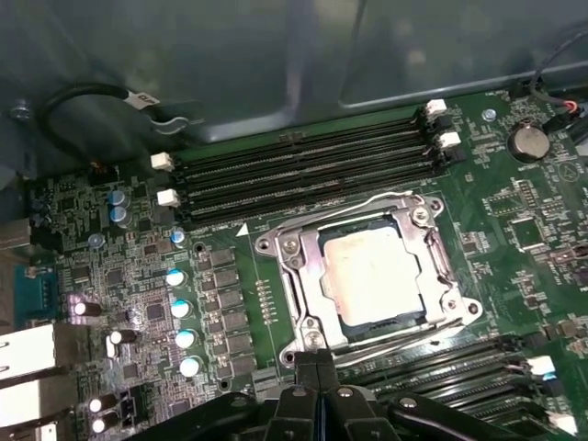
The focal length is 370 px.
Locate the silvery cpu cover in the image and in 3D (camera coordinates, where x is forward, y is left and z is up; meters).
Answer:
[308,268], at (0.178, -0.008, -0.022)

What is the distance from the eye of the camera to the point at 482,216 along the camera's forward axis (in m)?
0.196

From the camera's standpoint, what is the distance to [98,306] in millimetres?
173

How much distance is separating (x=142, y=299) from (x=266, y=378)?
71 mm

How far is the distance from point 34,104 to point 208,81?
0.228ft

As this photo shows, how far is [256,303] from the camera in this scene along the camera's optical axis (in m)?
0.178

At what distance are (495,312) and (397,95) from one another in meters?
0.127

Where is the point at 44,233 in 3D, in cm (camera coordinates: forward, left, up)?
(17.0, 11.6, -0.4)

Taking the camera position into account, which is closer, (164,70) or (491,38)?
(164,70)

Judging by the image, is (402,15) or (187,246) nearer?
(402,15)

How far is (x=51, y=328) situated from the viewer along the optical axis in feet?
0.472

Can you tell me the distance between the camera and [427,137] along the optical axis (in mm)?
200

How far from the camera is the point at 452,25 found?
0.160m

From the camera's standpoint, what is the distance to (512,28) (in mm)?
173

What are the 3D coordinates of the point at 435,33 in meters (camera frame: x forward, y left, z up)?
(0.163, -0.065, 0.086)

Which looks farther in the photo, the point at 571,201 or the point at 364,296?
the point at 571,201

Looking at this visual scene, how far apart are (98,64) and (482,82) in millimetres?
202

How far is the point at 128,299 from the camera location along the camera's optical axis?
0.577 ft
